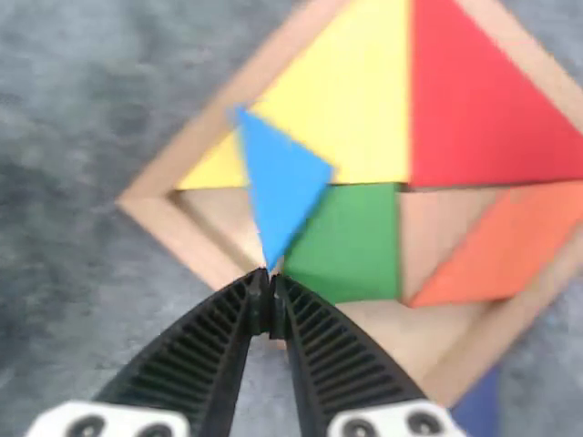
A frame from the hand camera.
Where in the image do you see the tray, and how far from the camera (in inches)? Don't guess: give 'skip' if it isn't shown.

x=146, y=202, 5 inches

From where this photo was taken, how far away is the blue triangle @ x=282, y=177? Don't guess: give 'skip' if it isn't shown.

5 inches.

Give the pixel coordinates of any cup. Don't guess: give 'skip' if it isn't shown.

skip

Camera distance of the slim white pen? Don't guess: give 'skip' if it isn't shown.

skip

